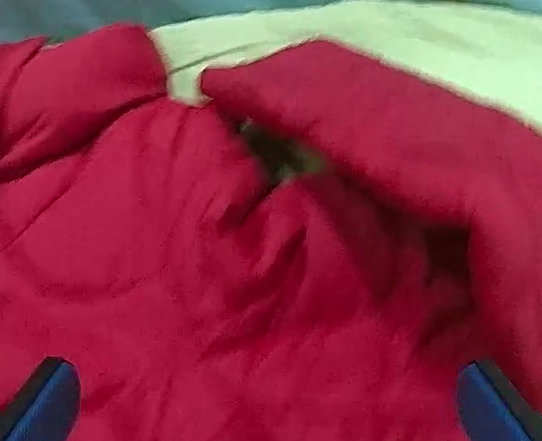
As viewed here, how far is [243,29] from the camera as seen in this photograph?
0.350 m

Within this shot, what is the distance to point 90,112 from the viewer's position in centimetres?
28.3

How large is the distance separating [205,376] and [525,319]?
0.124 meters

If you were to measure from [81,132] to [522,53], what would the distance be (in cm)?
32.0

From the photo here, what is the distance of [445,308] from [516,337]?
4.7cm

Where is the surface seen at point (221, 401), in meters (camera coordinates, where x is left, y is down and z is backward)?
(0.019, 0.072, -0.183)

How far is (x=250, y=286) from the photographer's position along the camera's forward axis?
200 mm

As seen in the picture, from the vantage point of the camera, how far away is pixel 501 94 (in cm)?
29.1

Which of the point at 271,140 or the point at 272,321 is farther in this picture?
the point at 271,140

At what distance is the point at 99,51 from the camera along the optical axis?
0.940 ft

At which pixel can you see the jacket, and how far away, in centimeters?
[100, 268], 21.8 centimeters

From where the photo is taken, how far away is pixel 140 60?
29.9cm

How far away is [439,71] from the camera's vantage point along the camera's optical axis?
31.0 cm

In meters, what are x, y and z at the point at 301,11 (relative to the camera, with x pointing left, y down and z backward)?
(-0.024, -0.162, -0.351)

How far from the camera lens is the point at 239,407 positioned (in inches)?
7.16

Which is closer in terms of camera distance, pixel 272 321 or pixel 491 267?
pixel 491 267

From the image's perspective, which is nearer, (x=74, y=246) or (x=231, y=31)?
(x=74, y=246)

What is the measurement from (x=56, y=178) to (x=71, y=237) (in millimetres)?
55
